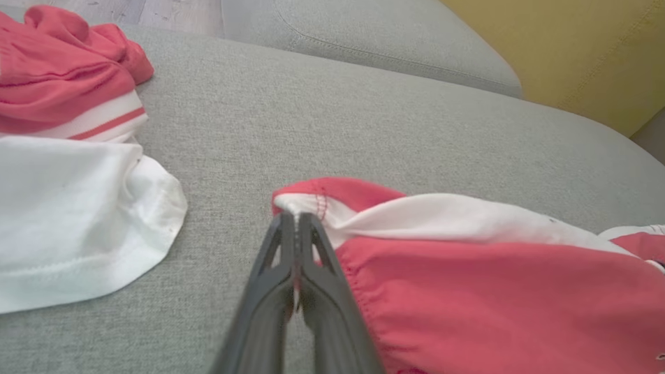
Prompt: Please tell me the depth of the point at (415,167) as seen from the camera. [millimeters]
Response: 265 millimeters

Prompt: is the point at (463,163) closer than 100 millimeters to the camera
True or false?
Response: False

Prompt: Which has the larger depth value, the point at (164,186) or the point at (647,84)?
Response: The point at (647,84)

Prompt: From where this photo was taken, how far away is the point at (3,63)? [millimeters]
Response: 128 millimeters

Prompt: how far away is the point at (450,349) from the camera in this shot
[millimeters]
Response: 118 millimeters

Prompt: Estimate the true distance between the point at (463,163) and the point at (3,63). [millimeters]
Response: 299 millimeters

